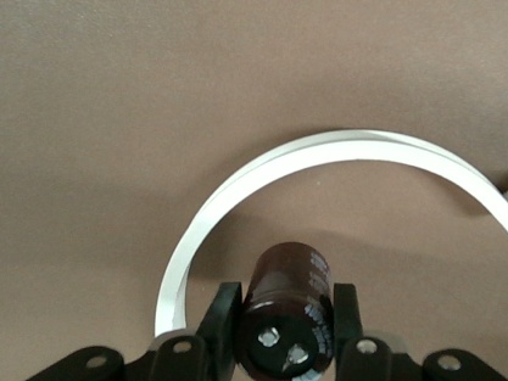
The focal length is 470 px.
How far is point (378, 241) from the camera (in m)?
0.204
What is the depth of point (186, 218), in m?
0.197
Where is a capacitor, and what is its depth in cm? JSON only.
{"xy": [283, 349], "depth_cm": 13.9}
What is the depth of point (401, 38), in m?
0.187
